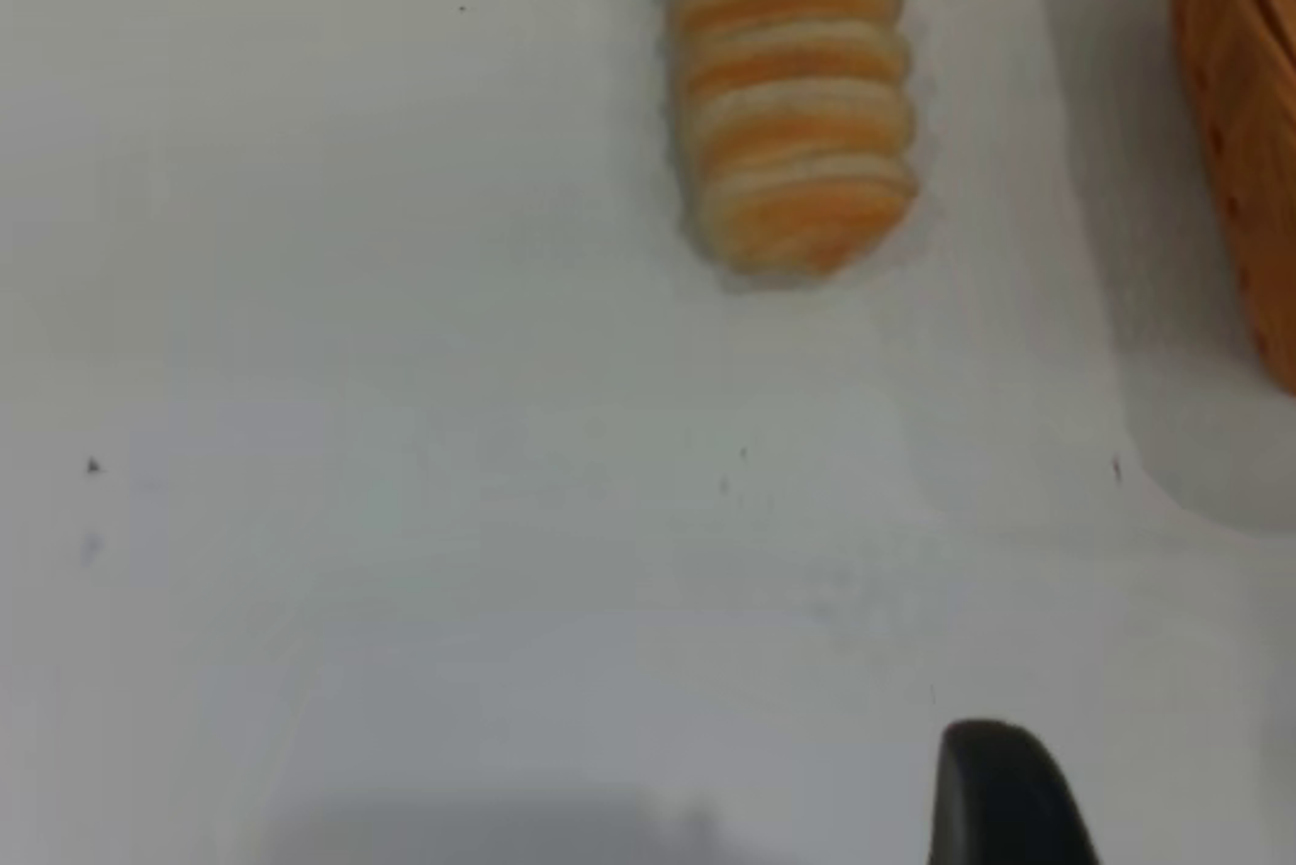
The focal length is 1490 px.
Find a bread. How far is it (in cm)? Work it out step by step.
Pixel: (790, 81)
Endpoints: (668, 84), (909, 75)
Size in pixels = √((909 - 668)² + (84 - 75)²) = 241 px
Physical size ≈ 6.5 cm
Distance from the camera = focal length × physical size / size in pixels = 1490 × 6.5 / 241 = 40.2 cm
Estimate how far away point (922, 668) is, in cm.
39.3
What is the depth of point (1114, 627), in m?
0.400
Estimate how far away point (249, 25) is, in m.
0.421
